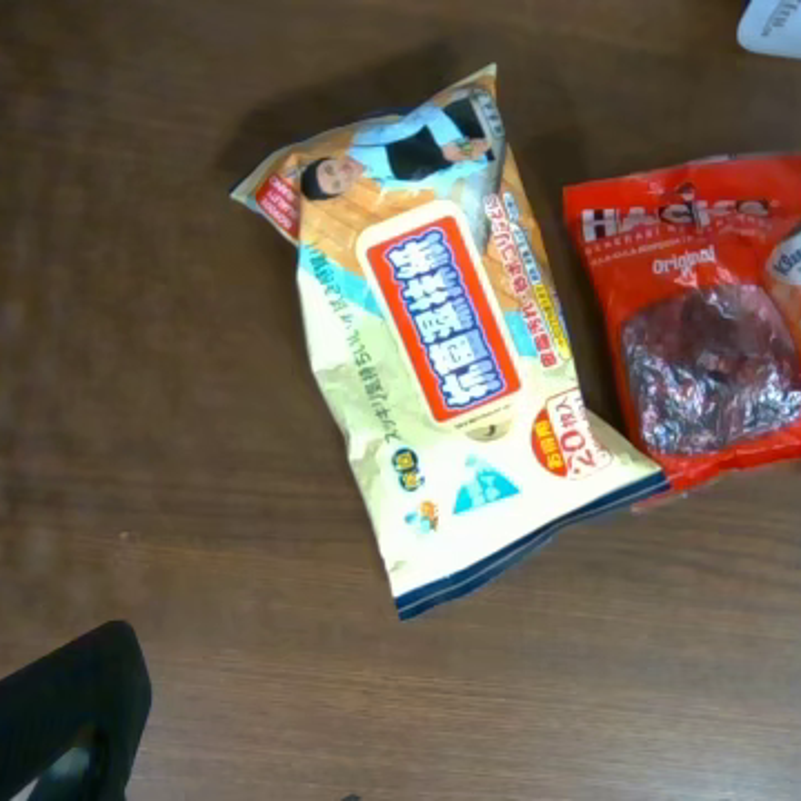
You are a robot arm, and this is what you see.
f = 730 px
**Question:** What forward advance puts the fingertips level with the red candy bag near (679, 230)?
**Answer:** 10.4 in

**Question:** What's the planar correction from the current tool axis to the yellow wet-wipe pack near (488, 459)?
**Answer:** 0.3 in left, then 3.8 in down

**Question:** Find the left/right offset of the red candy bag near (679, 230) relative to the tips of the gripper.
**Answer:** 3.2 in right

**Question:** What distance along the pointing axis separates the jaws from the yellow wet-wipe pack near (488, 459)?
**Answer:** 8.4 in

